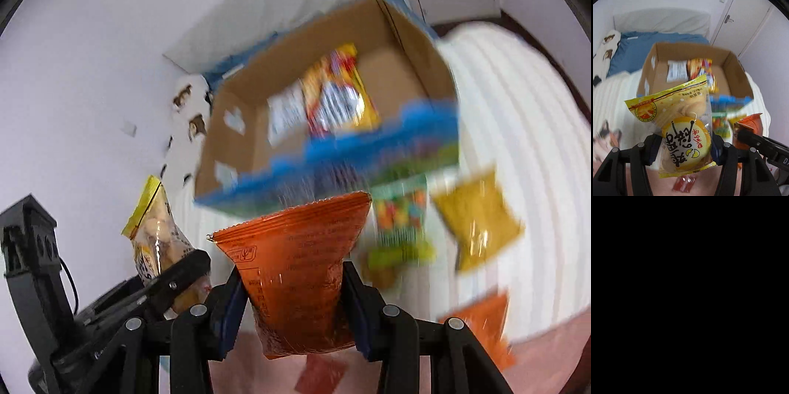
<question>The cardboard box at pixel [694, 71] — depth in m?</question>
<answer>about 0.328 meters</answer>
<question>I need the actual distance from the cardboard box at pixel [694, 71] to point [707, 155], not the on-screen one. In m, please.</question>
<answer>about 0.294 meters</answer>
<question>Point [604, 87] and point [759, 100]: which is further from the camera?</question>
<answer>point [759, 100]</answer>
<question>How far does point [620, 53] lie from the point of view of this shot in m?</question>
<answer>about 0.692 meters</answer>
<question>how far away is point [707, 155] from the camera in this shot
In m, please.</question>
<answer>about 0.077 meters</answer>
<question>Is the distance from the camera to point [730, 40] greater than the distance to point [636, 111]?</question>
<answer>yes</answer>
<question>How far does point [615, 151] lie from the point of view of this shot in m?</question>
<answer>about 0.053 meters</answer>
